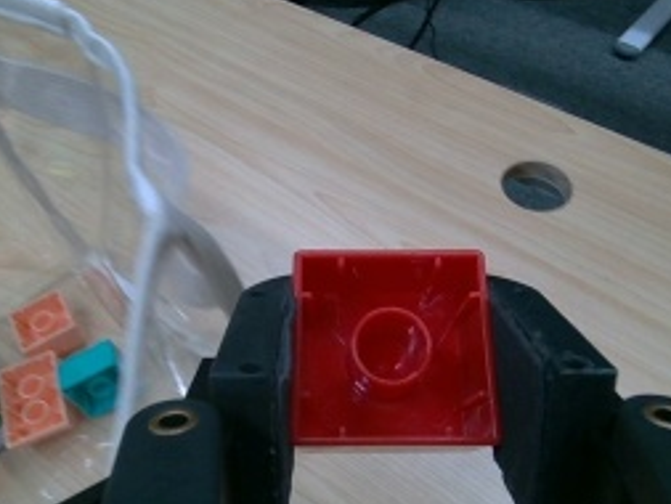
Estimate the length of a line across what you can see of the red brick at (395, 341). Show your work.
Actual span ≈ 3.2 cm
Edge pixels: (395, 250), (395, 444)
Span in the image = 444 − 250 = 194 px
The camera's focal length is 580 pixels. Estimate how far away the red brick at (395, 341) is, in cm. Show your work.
Distance from the camera = focal length × actual span ÷ span in the image = 580 × 3.2 ÷ 194 = 9.6 cm
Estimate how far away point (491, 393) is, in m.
0.089
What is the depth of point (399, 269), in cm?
9.7
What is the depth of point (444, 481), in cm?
29.5
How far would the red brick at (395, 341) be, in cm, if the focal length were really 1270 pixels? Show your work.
Distance from the camera = focal length × actual span ÷ span in the image = 1270 × 3.2 ÷ 194 = 20.9 cm
